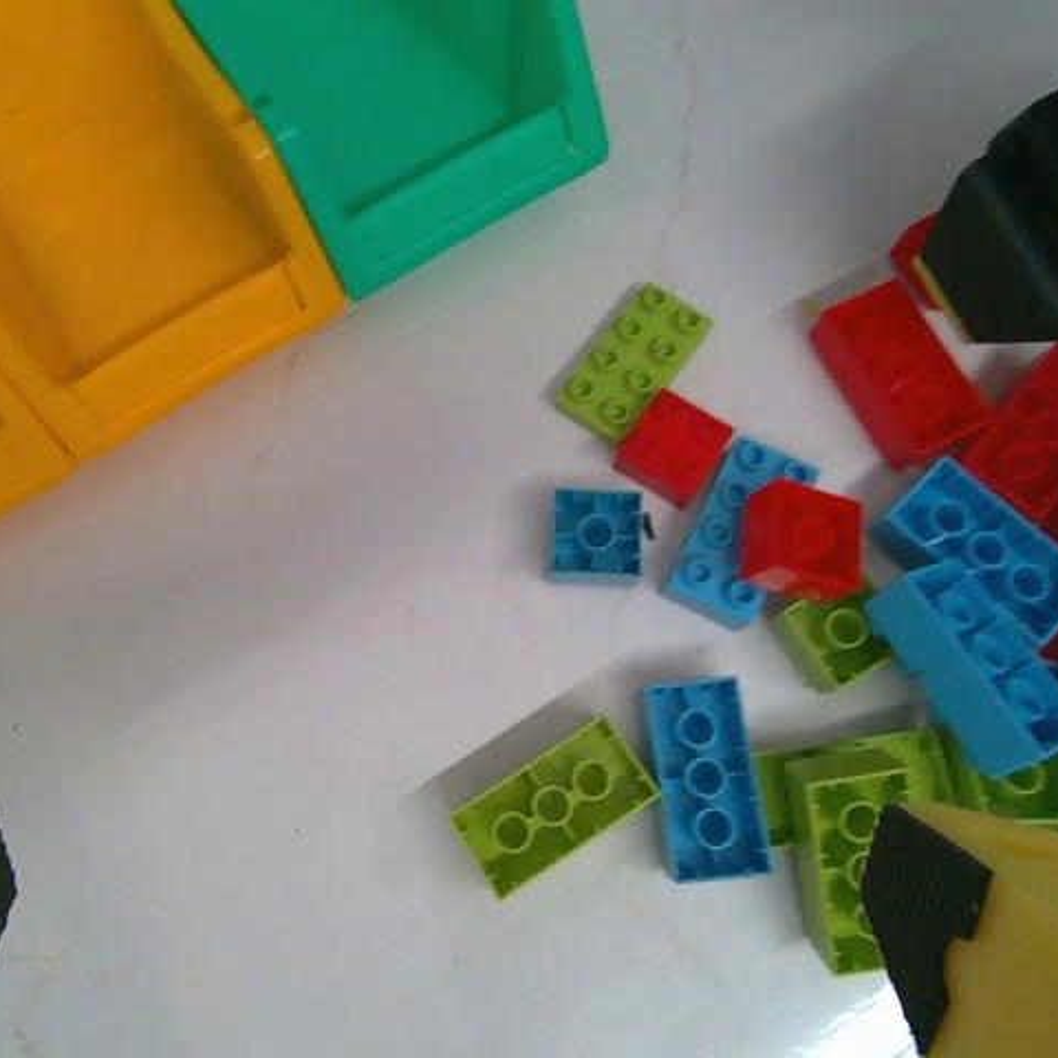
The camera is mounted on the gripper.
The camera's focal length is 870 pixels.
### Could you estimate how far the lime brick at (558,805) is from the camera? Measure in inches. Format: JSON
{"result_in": 11.4}

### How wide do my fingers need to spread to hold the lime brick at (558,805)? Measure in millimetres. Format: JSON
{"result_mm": 30}

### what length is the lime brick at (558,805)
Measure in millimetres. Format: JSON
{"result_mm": 63}

